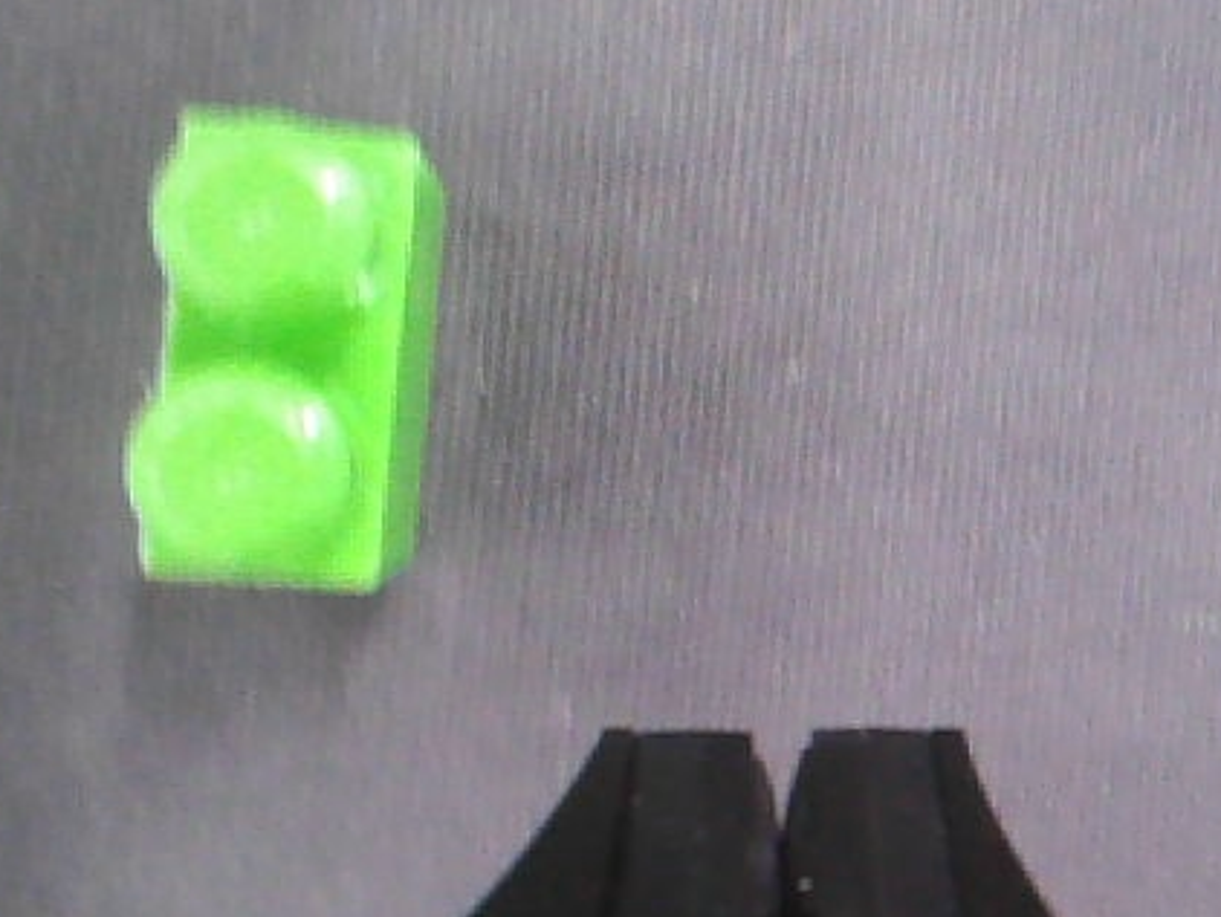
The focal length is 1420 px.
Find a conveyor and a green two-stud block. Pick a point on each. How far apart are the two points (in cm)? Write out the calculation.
Conveyor: pixel (1167, 224), depth ≈ 24.3 cm
Green two-stud block: pixel (284, 354), depth ≈ 19.5 cm
Difference in the image plane ≈ 13.6 cm
Depth difference = 24.3 − 19.5 = 4.8 cm
Straight-line distance = √(difference in the image plane² + depth difference²) = √(13.6² + 4.8²) = 14.4 cm
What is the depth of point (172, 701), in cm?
23.3
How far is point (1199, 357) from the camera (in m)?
0.244
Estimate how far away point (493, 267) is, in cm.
23.8
